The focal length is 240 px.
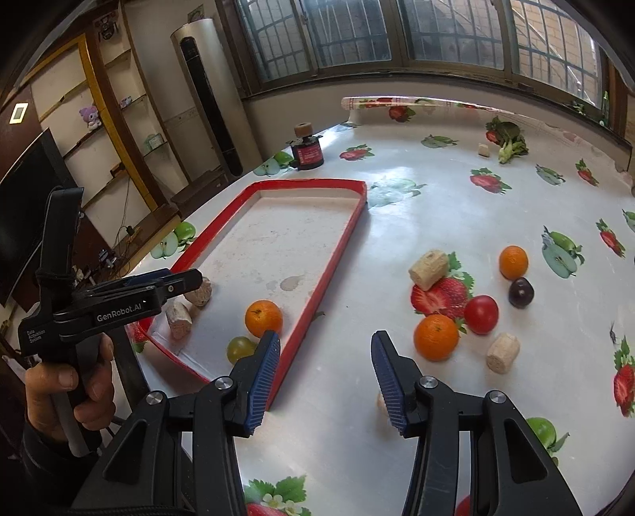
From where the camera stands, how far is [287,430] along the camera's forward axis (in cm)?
16.1

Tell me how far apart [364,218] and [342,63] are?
1638 millimetres

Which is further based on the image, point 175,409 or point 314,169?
point 314,169

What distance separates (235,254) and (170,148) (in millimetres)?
1909

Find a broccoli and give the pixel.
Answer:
[510, 139]

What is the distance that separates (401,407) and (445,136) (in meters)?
0.605

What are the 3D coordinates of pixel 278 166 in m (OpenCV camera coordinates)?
(-0.096, -0.224, 0.471)

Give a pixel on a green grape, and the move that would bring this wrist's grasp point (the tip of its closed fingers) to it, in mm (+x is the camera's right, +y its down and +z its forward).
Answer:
(239,347), offset (-73, 27, 64)

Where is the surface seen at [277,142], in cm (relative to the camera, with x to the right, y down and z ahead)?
(-40.8, -114.5, 189.0)

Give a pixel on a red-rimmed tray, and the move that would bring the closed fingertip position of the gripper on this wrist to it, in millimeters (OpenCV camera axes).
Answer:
(317, 301), offset (-7, -11, 92)

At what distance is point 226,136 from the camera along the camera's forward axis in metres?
1.609

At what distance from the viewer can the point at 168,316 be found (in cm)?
22.6

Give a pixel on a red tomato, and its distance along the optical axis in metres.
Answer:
(480, 313), 0.166 metres

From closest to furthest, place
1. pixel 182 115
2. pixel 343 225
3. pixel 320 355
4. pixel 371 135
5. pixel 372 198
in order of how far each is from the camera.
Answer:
pixel 320 355, pixel 343 225, pixel 372 198, pixel 371 135, pixel 182 115

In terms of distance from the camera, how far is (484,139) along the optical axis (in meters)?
0.424

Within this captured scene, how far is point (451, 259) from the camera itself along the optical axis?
0.771 ft

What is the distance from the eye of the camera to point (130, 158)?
129.4cm

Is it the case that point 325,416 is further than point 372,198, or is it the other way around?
point 372,198

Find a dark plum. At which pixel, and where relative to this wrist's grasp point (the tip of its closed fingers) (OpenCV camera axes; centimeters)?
[521, 291], offset (17.9, -2.0, 4.0)

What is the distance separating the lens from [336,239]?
0.292m

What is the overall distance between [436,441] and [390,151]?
0.497m

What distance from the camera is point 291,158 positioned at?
1.584 ft
